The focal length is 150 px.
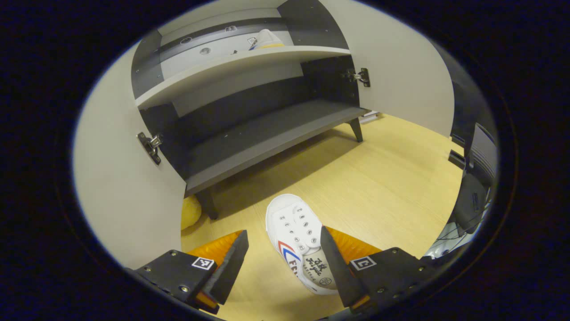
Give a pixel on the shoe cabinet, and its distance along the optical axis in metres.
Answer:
(249, 89), 0.324 metres

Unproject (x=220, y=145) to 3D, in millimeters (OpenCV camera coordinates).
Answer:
(-125, -38, 252)

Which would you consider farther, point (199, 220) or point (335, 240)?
point (199, 220)

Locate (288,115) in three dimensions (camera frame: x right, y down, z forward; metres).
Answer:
(0.008, -0.116, 0.295)

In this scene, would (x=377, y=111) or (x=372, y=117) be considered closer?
(x=377, y=111)

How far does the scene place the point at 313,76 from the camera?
0.336 meters

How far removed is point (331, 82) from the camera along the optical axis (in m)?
0.296

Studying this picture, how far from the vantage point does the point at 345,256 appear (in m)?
0.075

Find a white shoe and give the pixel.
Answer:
[296,236]

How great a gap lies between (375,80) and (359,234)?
0.290m

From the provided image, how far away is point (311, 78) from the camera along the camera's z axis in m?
0.349

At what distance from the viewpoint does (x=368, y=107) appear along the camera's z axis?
23.4 centimetres

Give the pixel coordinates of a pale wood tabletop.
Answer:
(392, 178)

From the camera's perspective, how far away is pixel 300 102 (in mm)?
390

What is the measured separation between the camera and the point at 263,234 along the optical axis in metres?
0.181

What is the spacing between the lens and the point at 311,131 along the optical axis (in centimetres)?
20.3

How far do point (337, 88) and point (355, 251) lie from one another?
1.187 feet

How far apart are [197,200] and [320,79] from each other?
431mm

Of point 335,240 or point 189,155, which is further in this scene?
point 189,155
